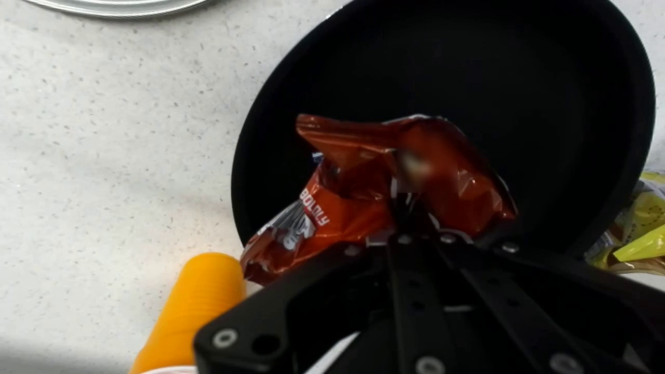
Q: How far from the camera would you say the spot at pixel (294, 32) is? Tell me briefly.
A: It's about 245 mm away.
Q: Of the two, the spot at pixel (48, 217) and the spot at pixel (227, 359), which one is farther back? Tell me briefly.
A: The spot at pixel (48, 217) is farther.
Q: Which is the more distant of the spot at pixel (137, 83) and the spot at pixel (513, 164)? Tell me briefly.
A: The spot at pixel (513, 164) is farther.
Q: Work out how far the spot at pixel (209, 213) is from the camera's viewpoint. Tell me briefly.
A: Close to 313 mm.
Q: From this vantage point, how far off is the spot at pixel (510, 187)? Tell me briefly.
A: I'd estimate 324 mm.
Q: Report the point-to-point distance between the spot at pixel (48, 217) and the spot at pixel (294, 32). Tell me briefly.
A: Just about 240 mm.
